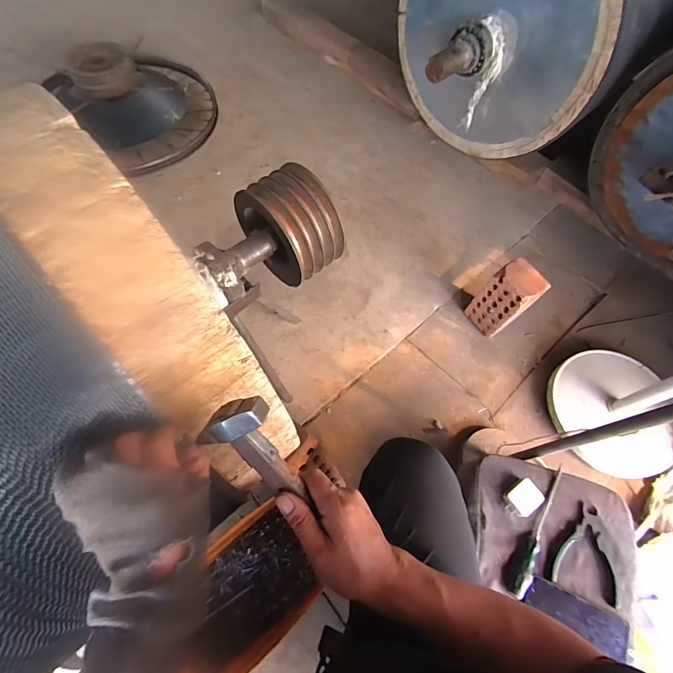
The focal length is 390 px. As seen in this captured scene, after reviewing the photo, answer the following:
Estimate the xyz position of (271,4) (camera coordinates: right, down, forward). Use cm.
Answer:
(-25.9, -131.8, 153.3)

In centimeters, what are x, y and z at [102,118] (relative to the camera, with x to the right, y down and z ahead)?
(-70.6, -65.7, 116.4)

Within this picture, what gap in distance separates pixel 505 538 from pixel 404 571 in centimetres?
38.2

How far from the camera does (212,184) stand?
1.28 m

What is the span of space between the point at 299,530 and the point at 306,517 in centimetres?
1.2

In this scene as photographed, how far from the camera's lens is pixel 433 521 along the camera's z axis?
1.760 ft

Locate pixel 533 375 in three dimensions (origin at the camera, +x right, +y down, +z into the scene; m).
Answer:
(0.517, 0.102, 1.012)

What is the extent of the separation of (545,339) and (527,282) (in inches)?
10.58

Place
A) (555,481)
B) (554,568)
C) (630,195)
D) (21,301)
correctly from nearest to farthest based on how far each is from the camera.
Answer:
1. (21,301)
2. (554,568)
3. (555,481)
4. (630,195)

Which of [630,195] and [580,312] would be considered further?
[580,312]

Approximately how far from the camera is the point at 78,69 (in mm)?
1149

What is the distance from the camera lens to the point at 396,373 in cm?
101.6

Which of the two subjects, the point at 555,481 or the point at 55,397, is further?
the point at 555,481

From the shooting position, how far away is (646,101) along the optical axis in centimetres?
82.1

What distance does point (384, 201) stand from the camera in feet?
3.90

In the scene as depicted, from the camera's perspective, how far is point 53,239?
1.068 feet

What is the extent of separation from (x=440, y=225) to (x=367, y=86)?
0.66 m

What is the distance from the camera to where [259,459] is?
1.166ft

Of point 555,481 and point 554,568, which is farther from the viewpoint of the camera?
point 555,481

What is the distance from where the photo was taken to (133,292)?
0.34 meters

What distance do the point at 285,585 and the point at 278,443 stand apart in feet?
0.54

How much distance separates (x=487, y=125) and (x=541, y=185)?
0.957 feet

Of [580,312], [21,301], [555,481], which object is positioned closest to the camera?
[21,301]
